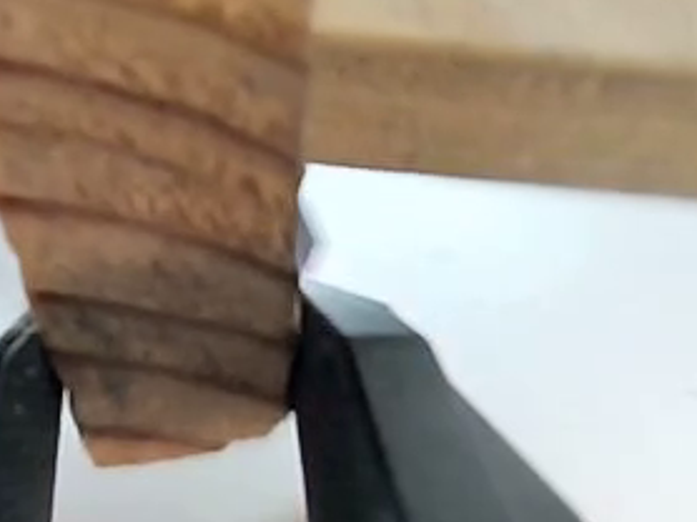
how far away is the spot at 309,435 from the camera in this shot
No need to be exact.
~8 cm
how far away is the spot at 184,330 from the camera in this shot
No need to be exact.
~8 cm
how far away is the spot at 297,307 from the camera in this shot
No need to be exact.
~8 cm
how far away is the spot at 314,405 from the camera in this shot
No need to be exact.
~8 cm
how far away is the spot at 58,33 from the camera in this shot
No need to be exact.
~6 cm
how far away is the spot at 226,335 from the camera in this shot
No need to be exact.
~8 cm
